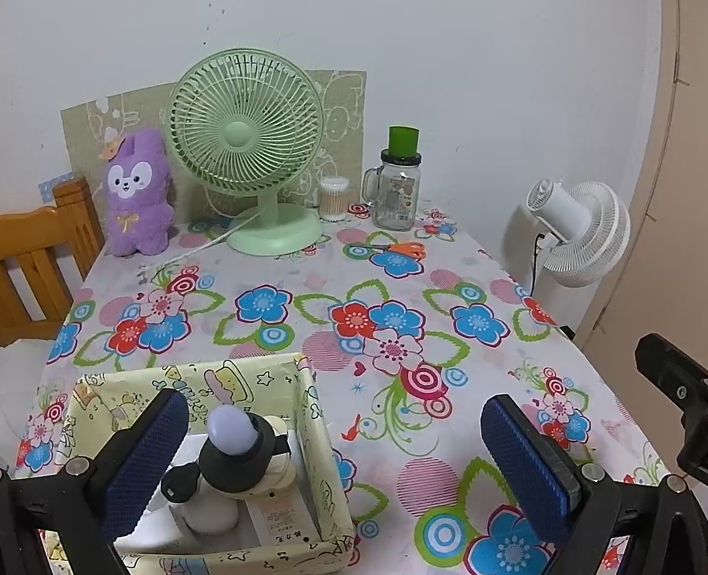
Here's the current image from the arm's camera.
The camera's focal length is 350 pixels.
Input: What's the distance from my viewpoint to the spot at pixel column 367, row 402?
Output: 34.3cm.
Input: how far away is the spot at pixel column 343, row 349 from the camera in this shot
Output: 40.2cm.
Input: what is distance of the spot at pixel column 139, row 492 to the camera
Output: 7.0cm.
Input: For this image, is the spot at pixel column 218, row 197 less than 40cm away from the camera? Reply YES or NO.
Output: NO.
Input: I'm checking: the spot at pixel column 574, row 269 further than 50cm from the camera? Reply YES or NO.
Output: YES.
